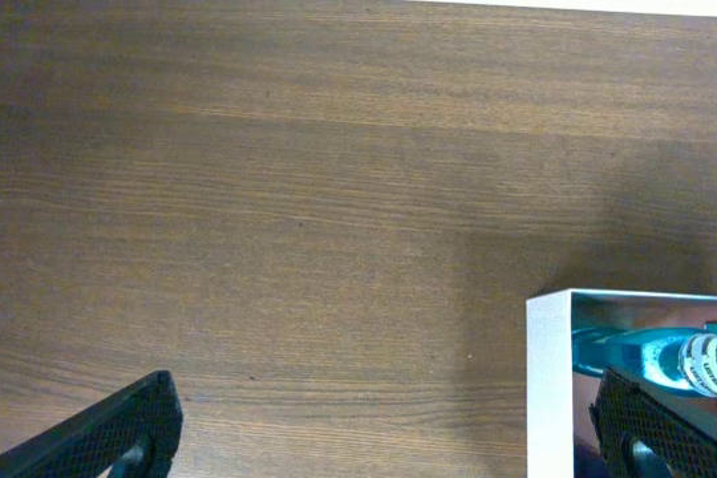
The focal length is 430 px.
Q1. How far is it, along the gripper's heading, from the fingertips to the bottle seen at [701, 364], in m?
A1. About 0.102 m.

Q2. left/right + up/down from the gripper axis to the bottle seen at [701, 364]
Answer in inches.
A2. Right by 6.4 in and down by 3.3 in.

